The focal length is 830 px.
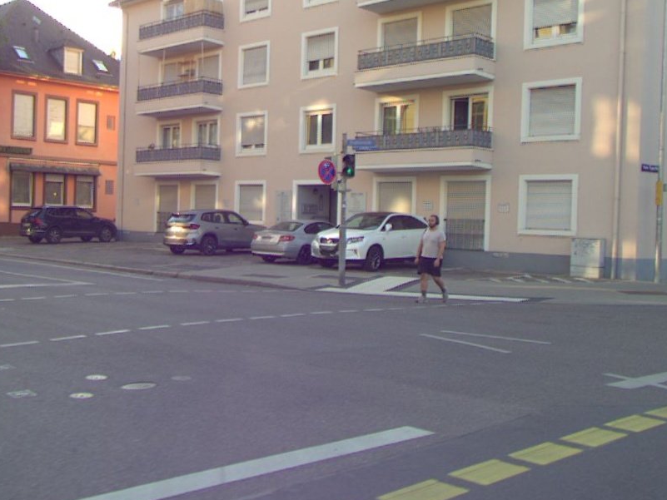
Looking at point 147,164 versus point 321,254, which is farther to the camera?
point 147,164

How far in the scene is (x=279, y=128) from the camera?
32.1 meters

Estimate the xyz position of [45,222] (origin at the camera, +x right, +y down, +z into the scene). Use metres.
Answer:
(-12.53, -1.15, 34.57)

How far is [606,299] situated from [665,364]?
9.94 meters

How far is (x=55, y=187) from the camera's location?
157 ft

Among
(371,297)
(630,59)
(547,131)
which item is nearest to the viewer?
(371,297)

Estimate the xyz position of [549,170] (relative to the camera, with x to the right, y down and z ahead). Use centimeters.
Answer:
(610, -225, 2553)

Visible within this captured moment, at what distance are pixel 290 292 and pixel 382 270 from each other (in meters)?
6.74

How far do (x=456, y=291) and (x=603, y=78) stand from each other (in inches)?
337

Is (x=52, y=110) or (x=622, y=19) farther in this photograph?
(x=52, y=110)

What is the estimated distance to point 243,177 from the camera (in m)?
33.4

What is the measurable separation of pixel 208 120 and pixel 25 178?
1466 cm

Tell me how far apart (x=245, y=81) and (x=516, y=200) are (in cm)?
1257

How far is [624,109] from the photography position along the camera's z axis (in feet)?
79.2

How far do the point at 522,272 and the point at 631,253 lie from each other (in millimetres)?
2827

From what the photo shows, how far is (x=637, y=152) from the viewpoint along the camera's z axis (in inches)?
947

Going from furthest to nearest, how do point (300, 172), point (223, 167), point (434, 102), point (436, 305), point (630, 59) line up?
1. point (223, 167)
2. point (300, 172)
3. point (434, 102)
4. point (630, 59)
5. point (436, 305)

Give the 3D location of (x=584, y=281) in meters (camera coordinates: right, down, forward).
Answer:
(6.13, 0.75, 22.37)

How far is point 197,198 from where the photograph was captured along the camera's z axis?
35289mm

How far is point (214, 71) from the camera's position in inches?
1359

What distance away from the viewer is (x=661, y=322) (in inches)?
573

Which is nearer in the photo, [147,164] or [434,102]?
[434,102]

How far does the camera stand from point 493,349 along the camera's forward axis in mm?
10540
